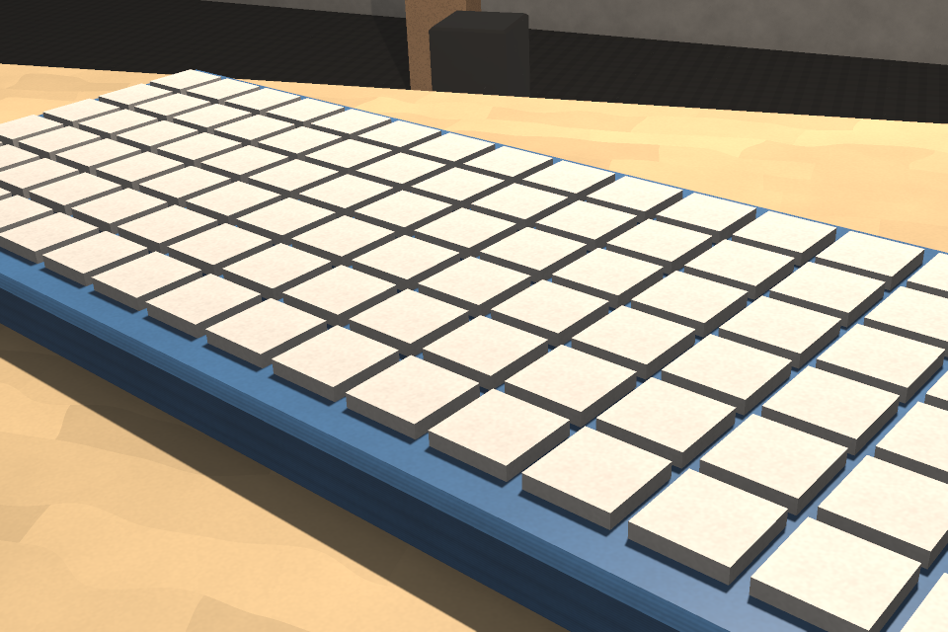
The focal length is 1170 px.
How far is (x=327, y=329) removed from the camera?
223mm

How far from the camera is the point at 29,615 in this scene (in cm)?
17.5

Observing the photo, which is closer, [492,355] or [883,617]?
[883,617]

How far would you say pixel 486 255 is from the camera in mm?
244

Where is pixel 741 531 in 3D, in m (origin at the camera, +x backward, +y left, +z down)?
(-0.160, -0.036, 0.029)

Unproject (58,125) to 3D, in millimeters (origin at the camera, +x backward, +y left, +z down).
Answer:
(-334, 119, -54)

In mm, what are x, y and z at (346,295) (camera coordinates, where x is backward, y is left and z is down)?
(-229, 25, -4)

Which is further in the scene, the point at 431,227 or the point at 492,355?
the point at 431,227

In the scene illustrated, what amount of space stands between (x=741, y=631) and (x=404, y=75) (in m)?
2.54

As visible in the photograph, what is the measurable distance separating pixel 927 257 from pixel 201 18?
3.17 m

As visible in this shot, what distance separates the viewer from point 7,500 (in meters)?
0.20

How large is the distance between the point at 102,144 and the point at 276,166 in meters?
0.05

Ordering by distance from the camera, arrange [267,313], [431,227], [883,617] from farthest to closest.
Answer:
[431,227] → [267,313] → [883,617]

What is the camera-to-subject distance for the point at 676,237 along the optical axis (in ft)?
0.81

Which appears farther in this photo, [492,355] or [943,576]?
[492,355]

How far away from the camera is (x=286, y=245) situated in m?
0.25

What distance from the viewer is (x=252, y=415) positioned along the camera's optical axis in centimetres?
20.1

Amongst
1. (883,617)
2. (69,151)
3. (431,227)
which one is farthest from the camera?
(69,151)

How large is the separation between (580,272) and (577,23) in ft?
9.02

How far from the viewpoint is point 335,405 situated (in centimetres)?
19.9

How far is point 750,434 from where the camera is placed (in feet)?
0.59

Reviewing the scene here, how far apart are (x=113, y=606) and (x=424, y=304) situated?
80 millimetres

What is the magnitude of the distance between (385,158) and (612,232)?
0.250 feet
